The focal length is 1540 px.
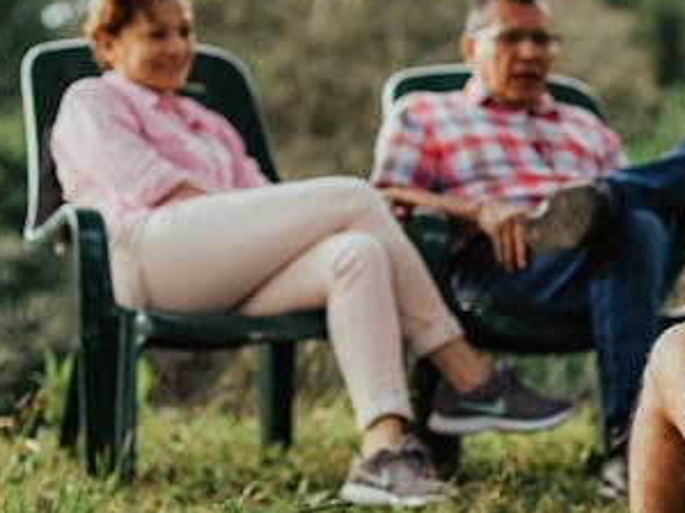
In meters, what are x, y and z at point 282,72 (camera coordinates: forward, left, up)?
(14.50, 0.55, 1.73)

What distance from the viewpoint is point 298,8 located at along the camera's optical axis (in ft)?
49.5

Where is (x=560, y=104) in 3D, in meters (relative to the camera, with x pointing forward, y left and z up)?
(4.08, -0.58, 0.41)

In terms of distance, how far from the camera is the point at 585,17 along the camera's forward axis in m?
17.9

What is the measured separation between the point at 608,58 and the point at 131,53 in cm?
1415

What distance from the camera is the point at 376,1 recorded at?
1543cm

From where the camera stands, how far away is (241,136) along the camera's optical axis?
4.03m

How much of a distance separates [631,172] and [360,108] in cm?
1124

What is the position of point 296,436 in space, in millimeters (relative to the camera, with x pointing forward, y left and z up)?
(4018, 116, -464)

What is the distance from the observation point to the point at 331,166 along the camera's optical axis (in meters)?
13.4

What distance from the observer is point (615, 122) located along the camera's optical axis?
47.3 ft

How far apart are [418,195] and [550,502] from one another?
797 millimetres

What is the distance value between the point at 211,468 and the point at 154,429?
1.95 ft

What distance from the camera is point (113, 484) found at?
3.15m

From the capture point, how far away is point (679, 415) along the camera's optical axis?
2.17 m

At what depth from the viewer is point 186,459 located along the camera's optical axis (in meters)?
3.62

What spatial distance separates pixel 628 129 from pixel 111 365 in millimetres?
11939

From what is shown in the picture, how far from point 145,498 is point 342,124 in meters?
11.3
